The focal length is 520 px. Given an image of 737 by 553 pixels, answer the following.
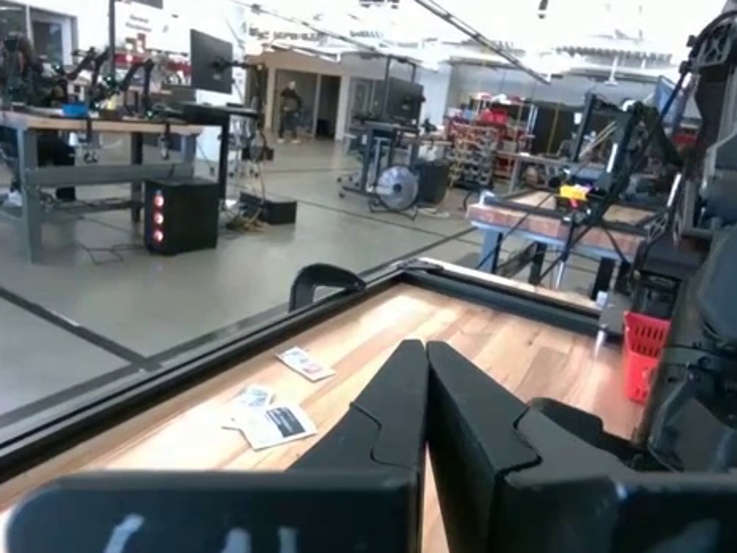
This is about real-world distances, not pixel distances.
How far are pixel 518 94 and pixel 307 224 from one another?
7.250 feet

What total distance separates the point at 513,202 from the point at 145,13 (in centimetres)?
346.6

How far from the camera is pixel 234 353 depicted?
1.722 feet

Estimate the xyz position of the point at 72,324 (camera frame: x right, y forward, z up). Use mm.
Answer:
(-1399, 2454, -230)

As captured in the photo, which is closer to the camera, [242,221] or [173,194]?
[173,194]

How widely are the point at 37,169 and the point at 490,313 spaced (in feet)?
10.50

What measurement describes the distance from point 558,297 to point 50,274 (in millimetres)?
3095

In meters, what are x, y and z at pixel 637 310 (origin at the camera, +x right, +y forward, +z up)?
(0.371, 0.695, -0.047)

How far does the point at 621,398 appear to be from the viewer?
0.55 metres

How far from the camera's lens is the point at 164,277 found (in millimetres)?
3187

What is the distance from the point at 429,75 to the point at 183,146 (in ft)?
7.56

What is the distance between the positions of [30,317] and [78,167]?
1167 mm

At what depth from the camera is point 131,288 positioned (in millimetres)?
2958

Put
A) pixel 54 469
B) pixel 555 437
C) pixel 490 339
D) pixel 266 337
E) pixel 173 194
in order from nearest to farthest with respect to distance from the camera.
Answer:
pixel 555 437
pixel 54 469
pixel 266 337
pixel 490 339
pixel 173 194

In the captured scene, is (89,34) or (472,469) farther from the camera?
(89,34)

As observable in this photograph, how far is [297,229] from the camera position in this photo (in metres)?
4.30

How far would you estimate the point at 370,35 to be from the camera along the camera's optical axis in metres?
4.63

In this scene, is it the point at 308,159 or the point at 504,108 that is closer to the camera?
the point at 504,108

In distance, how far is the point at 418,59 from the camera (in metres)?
4.65

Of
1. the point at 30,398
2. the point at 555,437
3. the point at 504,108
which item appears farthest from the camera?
the point at 504,108

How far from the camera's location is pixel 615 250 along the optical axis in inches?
59.60

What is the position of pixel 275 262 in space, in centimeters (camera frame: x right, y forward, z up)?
(-66.2, 370.8, 9.5)

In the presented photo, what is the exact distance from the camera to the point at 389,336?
2.091 ft
